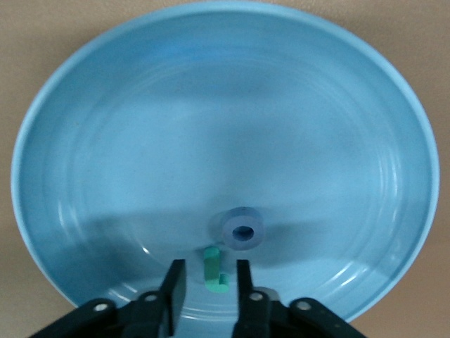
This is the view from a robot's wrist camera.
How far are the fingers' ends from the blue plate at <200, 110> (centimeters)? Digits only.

9.8

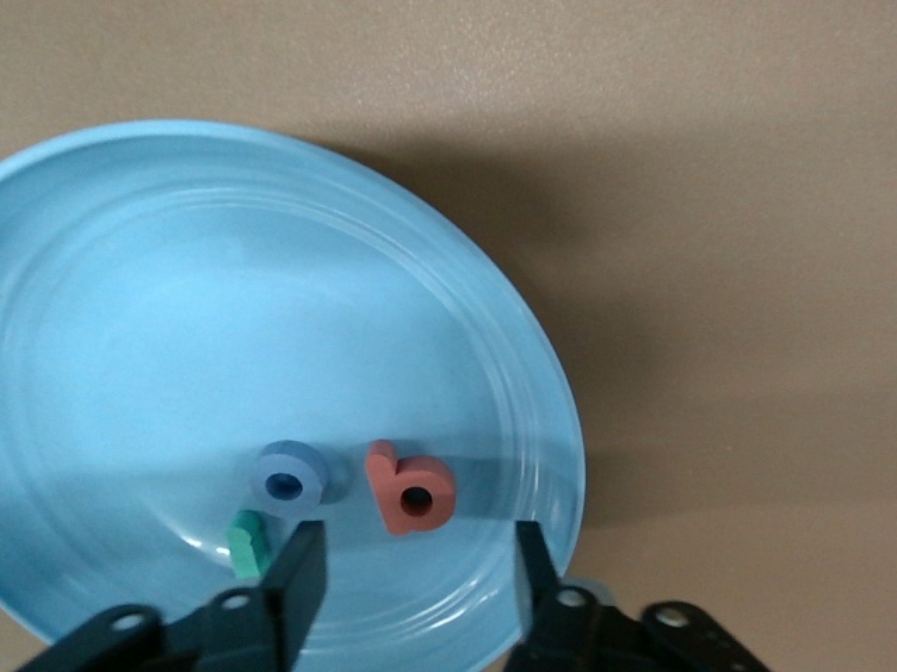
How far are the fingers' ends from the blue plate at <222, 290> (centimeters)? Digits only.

9.6

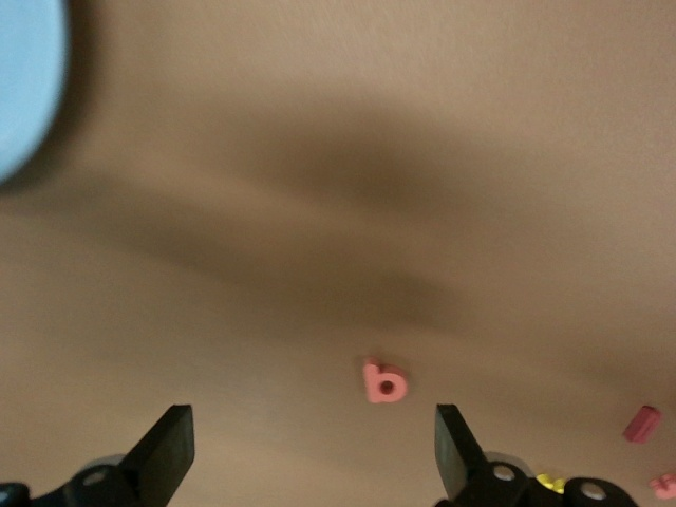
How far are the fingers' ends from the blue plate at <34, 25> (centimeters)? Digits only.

20.4

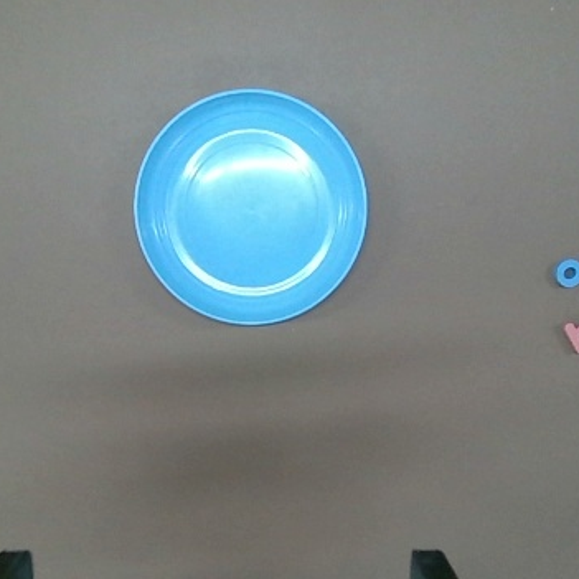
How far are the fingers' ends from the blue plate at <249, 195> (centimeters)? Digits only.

43.2

